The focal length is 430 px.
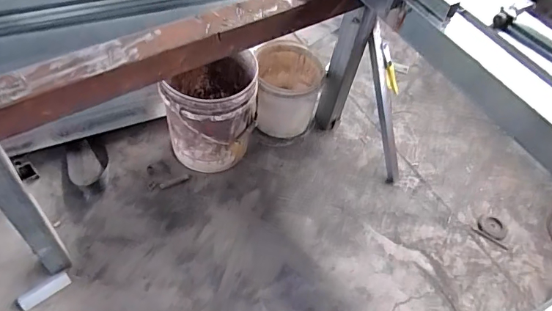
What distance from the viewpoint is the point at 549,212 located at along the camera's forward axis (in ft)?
4.914

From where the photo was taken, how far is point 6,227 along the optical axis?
1.317m

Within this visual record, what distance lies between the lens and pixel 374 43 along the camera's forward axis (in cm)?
135.8

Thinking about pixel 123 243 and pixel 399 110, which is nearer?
pixel 123 243

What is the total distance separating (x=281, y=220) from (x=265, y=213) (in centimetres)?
6.2

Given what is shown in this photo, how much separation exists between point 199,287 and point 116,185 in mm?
471

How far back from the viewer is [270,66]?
1.662 metres

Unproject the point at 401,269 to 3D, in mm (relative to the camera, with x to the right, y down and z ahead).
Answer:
(394, 358, 1352)

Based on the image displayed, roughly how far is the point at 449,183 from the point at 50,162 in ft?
4.613

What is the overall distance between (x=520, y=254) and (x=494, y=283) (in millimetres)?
154

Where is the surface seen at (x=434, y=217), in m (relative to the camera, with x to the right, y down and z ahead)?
(0.544, 0.213, 1.477)

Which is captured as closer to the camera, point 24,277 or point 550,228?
point 24,277

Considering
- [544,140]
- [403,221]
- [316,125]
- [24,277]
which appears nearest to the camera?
[544,140]

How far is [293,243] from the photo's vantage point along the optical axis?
1378 millimetres

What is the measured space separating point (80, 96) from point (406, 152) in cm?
120.6

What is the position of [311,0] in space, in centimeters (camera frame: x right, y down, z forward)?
(8.9, -39.0, 108.2)

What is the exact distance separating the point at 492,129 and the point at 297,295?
3.314 ft

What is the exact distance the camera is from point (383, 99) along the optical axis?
4.876ft

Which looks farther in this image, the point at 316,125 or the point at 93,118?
the point at 316,125

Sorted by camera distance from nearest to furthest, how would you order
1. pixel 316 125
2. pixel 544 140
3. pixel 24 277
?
pixel 544 140, pixel 24 277, pixel 316 125

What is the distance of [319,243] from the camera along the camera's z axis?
1.385m

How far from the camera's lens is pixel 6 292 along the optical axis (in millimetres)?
1200

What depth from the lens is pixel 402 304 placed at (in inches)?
50.55
